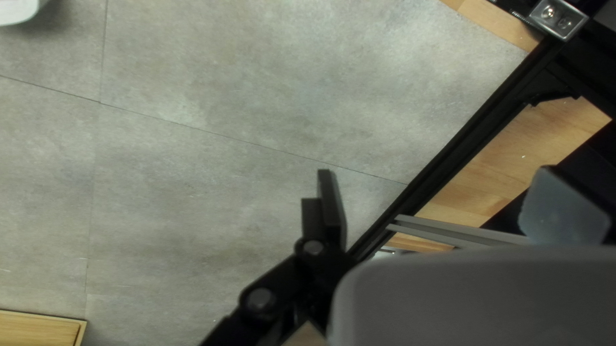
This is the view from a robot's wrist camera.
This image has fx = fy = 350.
> What is the true 3D distance from the point at (98, 108) to the point at (515, 81)? Give it in mm.
around 334 mm
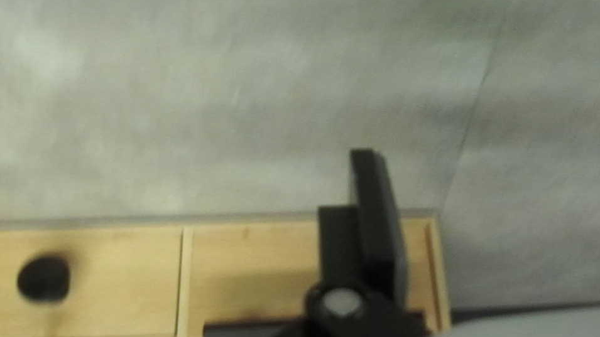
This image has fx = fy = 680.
> What is the true 3D distance from the point at (406, 150) to the point at (599, 226)? Give it in mm.
around 197 mm
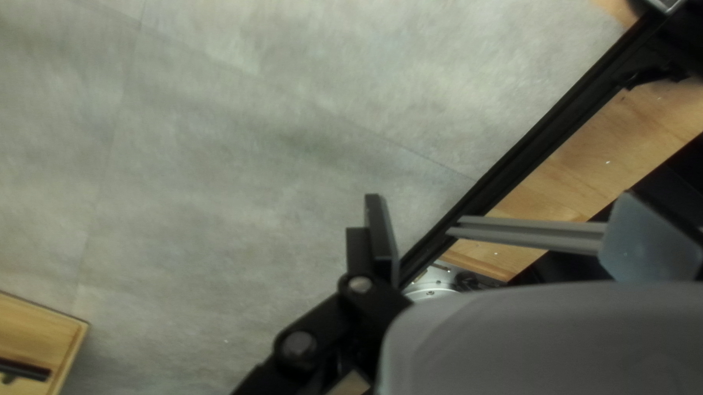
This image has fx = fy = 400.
> What is the true 3D distance from the point at (98, 172) to the point at (682, 67)? Give it in mm.
around 442 mm
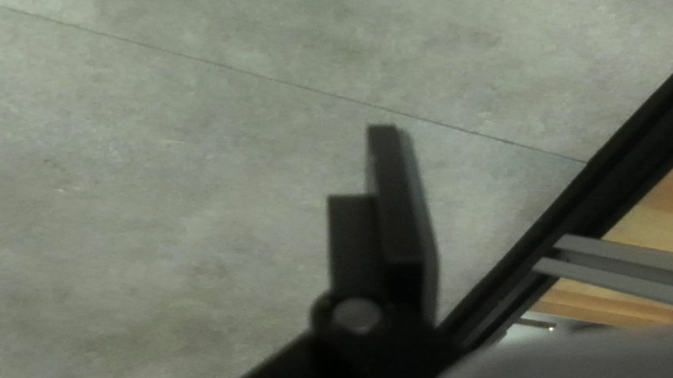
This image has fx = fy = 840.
> What is the true 3D distance from the point at (386, 205) to the point at (270, 147)? Give it in mm.
around 230 mm
